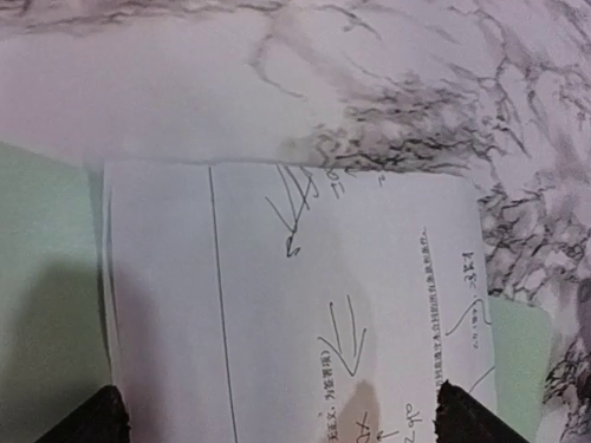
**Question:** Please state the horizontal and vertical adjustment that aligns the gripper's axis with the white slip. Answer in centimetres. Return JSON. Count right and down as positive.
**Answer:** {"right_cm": 0.4, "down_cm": -0.6}

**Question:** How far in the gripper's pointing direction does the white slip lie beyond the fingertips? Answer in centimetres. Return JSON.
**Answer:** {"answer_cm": 3.2}

